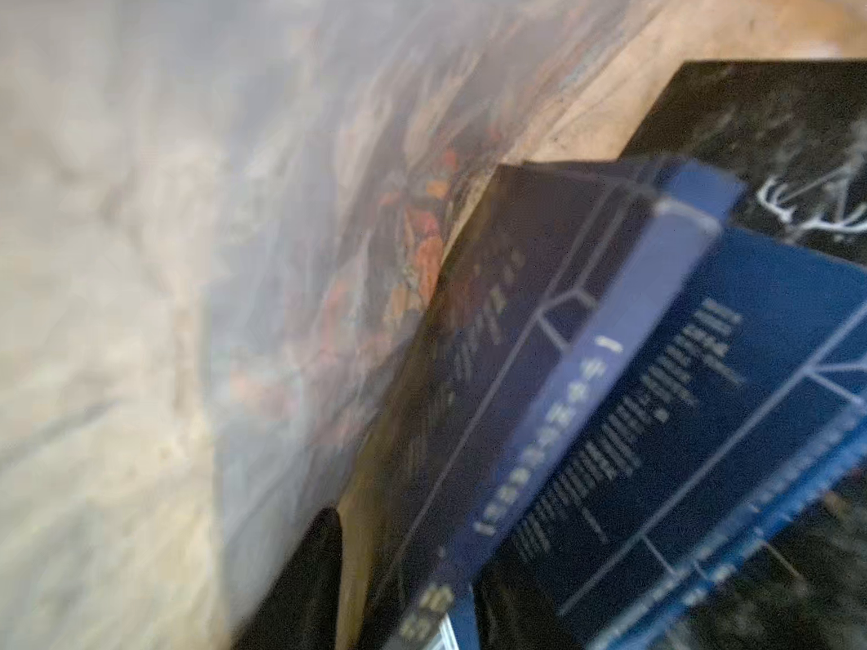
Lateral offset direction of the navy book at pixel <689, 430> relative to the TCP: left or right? right
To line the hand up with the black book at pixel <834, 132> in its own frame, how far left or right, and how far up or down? 0.118 m to the right, 0.084 m up
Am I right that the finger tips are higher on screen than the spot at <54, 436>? nope
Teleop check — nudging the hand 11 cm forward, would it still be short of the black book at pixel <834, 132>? nope
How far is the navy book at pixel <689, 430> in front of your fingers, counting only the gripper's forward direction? 0.014 m
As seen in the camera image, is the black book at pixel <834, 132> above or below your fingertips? above
